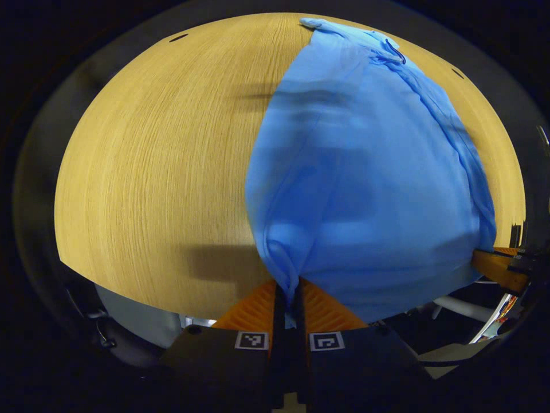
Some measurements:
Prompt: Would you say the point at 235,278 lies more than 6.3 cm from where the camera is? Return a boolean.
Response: true

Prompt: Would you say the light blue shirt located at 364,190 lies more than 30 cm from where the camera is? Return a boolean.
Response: false

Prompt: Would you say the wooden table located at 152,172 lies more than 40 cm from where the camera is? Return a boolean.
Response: false

